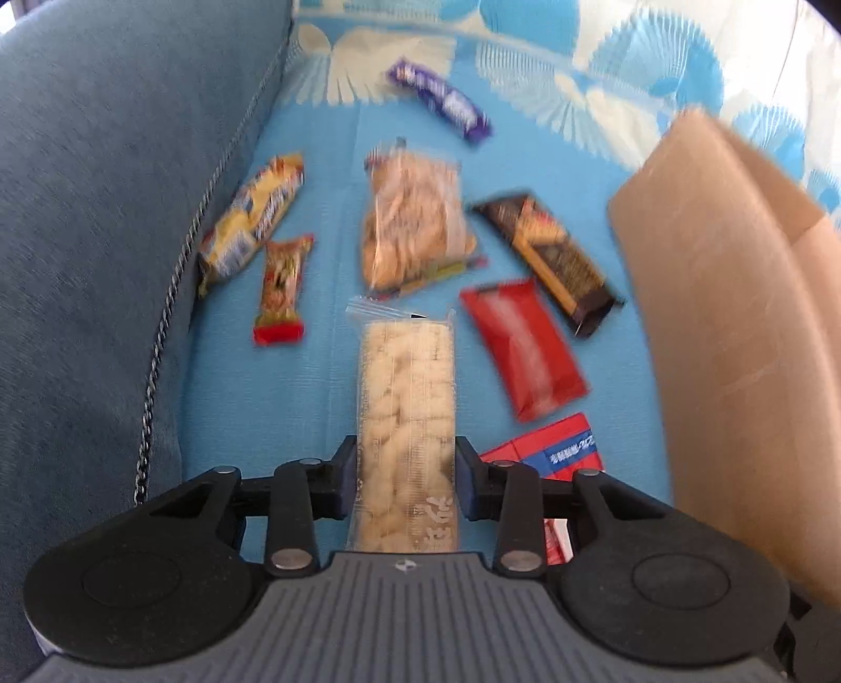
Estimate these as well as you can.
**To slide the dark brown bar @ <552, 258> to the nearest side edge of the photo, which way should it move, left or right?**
Right

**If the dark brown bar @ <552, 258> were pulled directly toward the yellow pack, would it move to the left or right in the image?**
Left

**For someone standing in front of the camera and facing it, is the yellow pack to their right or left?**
Right

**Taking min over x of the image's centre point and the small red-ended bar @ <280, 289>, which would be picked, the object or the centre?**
The object

